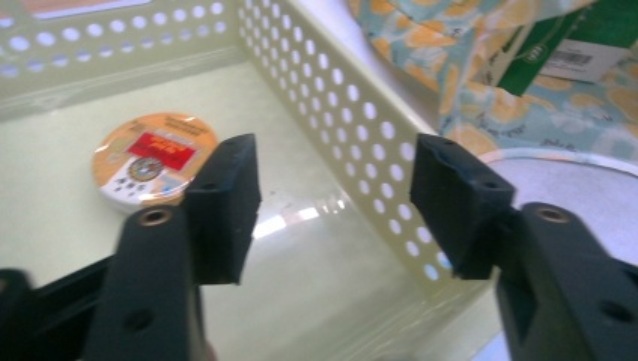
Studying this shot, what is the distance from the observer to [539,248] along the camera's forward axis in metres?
0.064

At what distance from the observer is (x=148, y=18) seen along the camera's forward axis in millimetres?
242

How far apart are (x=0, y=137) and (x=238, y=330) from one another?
0.670 ft

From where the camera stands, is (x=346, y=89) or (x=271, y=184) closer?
(x=346, y=89)

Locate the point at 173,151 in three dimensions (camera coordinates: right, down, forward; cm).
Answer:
(-8.5, -1.7, 19.1)

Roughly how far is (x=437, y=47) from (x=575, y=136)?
0.131m

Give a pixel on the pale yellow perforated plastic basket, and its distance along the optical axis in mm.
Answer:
[354, 128], 181 mm

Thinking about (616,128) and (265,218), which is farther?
(616,128)

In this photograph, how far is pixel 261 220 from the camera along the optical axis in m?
0.199

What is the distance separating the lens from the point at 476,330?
3.73 inches

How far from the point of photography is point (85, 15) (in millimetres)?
222

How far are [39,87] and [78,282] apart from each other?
0.243 metres

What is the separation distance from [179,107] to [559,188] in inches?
11.33

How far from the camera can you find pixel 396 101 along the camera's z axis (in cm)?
15.0

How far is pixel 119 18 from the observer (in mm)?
233

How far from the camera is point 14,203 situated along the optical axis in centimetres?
18.9

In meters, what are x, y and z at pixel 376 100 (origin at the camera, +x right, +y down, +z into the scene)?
(0.028, -0.039, 0.157)

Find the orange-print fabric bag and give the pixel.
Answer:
[452,45]

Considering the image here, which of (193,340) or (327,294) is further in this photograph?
(327,294)
